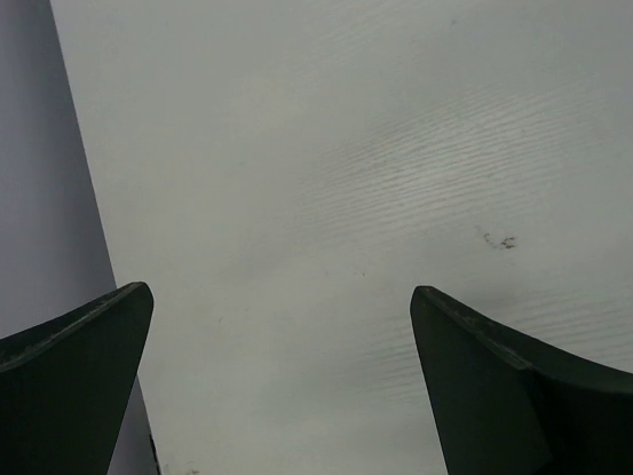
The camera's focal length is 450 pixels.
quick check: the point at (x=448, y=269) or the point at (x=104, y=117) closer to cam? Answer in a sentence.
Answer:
Of the point at (x=448, y=269) and the point at (x=104, y=117), the shallower in depth is the point at (x=448, y=269).
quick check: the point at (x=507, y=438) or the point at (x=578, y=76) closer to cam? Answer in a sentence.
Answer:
Of the point at (x=507, y=438) and the point at (x=578, y=76), the shallower in depth is the point at (x=507, y=438).
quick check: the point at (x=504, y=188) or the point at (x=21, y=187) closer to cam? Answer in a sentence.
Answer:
Of the point at (x=504, y=188) and the point at (x=21, y=187), the shallower in depth is the point at (x=504, y=188).
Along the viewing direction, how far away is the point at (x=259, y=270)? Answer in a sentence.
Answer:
From where the picture was taken, the point at (x=259, y=270) is about 30.3 cm away.
